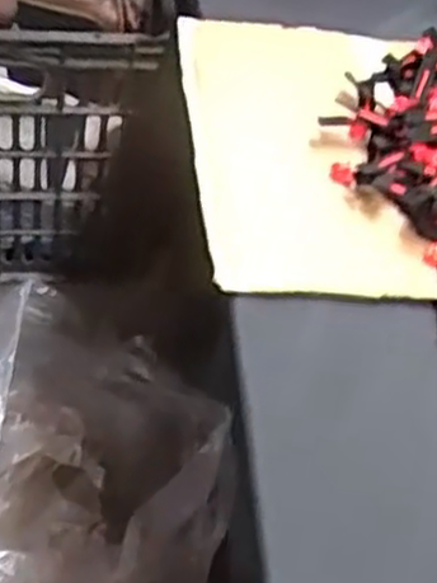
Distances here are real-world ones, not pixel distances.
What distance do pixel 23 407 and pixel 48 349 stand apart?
0.217 feet

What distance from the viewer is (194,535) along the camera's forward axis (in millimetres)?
756

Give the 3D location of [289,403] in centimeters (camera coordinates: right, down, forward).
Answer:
(3.6, 5.8, 44.9)

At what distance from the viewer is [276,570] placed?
38.2 centimetres

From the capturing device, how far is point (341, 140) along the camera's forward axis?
1.963ft

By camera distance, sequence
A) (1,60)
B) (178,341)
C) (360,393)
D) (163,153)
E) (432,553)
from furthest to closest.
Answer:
(178,341), (163,153), (1,60), (360,393), (432,553)

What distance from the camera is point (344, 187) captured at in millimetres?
562

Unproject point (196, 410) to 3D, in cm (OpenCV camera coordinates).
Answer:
(-2.2, 12.0, 86.7)

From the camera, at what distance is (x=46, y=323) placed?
0.886 m

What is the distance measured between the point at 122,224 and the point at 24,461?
0.260 m

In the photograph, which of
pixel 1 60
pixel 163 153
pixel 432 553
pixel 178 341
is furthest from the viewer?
pixel 178 341

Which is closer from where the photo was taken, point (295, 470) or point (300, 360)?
point (295, 470)

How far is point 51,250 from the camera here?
2.998ft

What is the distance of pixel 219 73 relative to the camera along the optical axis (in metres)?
0.754

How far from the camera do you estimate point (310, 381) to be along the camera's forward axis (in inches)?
18.09

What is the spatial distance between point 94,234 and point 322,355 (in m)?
0.481

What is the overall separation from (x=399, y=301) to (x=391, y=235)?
0.186ft

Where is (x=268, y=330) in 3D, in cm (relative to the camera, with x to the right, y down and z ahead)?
(2.7, 2.2, 47.3)

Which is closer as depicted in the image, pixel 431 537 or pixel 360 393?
pixel 431 537

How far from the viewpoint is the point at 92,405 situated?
2.936 feet

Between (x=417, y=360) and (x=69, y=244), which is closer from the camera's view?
(x=417, y=360)

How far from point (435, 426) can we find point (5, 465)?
19.34 inches

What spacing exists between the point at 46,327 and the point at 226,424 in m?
0.212
